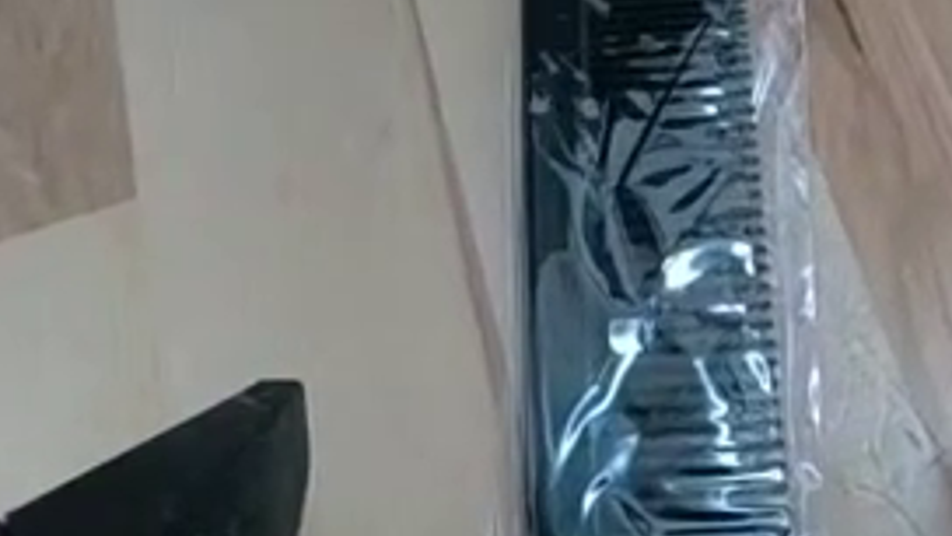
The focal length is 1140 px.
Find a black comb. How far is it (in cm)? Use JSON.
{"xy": [659, 387], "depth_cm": 13.2}
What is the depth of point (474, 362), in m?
0.138
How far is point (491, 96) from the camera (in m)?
0.151
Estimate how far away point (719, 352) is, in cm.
13.3
